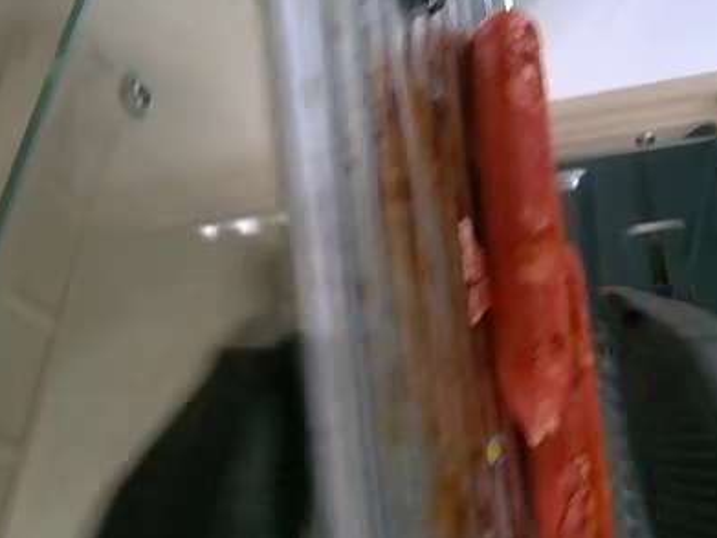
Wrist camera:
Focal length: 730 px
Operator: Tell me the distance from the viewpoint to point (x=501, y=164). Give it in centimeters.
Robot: Approximately 12.9 centimeters.
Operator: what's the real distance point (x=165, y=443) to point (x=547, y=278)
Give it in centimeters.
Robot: roughly 7.5 centimeters
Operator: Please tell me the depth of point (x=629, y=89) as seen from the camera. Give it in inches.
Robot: Around 11.2 inches.
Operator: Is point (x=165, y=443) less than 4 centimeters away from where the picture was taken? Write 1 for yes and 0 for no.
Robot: 0
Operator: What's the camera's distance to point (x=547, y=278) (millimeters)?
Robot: Around 122 millimeters.
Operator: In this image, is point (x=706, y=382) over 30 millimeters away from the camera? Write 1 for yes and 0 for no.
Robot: 1
